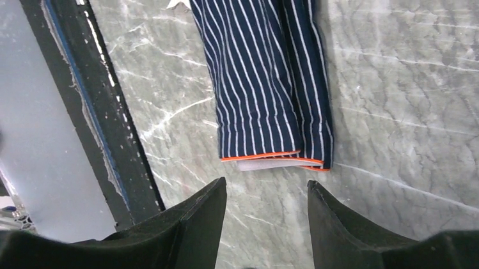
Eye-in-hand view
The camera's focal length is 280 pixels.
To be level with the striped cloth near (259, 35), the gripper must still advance 7.7 centimeters.
